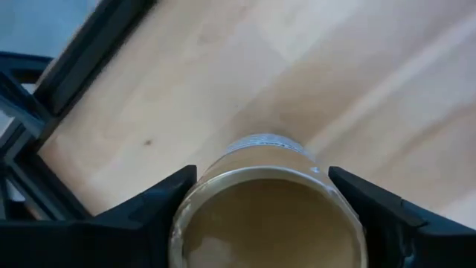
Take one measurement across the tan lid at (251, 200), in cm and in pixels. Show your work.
Real size: about 5.3 cm
Endpoints: (183, 200), (346, 200)
Apparent size = 346 - 183 = 163 px
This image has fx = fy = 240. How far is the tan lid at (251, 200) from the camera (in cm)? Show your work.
Depth = focal length * real size / apparent size = 240 * 5.3 / 163 = 7.8 cm
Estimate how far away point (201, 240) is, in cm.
8.4
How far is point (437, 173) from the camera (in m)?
0.154
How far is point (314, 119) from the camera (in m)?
0.163
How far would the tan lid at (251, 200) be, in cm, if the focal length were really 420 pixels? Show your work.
Depth = focal length * real size / apparent size = 420 * 5.3 / 163 = 13.7 cm
